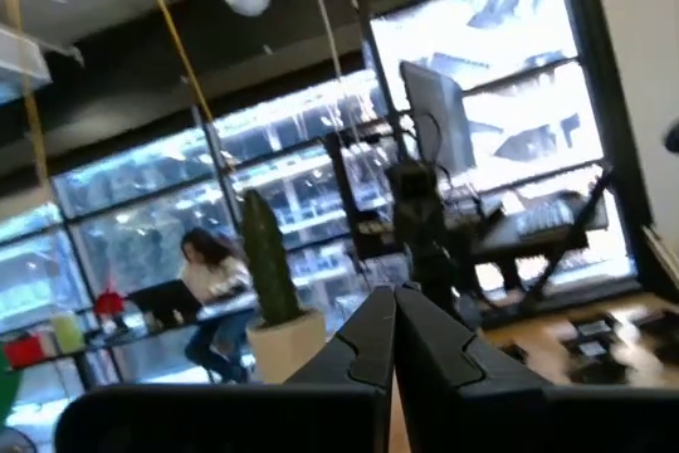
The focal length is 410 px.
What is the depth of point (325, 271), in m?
3.360
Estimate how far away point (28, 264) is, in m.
3.435
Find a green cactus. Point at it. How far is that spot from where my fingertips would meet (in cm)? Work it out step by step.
Where the fingertips would meet: pixel (394, 301), depth ≈ 11.0 cm
Green cactus: pixel (268, 264), depth ≈ 66.2 cm
Ahead = object depth - fingertip depth = 66.2 - 11.0 = 55.2 cm
Right of the fingertips ≈ -15.4 cm
Down from the fingertips ≈ 3.7 cm
Straight-line distance = sqrt(ahead^2 + right^2 + down^2) = sqrt(55.2^2 + (-15.4)^2 + 3.7^2) = 57.4 cm
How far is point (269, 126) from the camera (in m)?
3.320
